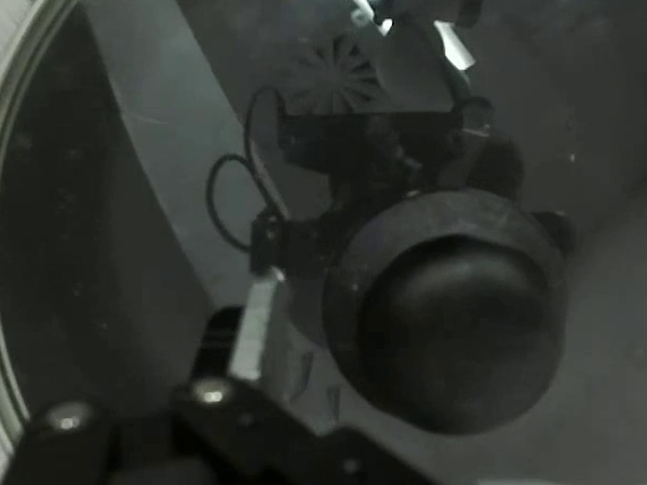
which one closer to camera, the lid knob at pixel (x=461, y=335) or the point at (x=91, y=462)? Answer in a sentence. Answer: In the comparison between the lid knob at pixel (x=461, y=335) and the point at (x=91, y=462), the closer to the camera is the point at (x=91, y=462).
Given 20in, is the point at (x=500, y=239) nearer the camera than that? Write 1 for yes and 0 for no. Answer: 1
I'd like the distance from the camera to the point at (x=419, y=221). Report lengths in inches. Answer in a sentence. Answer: The point at (x=419, y=221) appears at a camera distance of 7.0in.
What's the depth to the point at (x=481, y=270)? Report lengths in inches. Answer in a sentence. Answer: The point at (x=481, y=270) lies at roughly 6.6in from the camera.
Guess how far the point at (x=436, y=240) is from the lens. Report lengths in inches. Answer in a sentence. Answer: Looking through the camera, the point at (x=436, y=240) is about 6.7in away.
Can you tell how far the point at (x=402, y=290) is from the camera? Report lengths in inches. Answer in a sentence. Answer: In this image, the depth of the point at (x=402, y=290) is roughly 6.6in.
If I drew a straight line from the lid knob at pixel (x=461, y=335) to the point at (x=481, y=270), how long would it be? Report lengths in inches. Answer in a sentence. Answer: Taking depth into account, the lid knob at pixel (x=461, y=335) and the point at (x=481, y=270) are 0.6in apart.
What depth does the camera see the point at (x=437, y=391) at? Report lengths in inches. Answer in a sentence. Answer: Relative to the camera, the point at (x=437, y=391) sits at a depth of 6.7in.
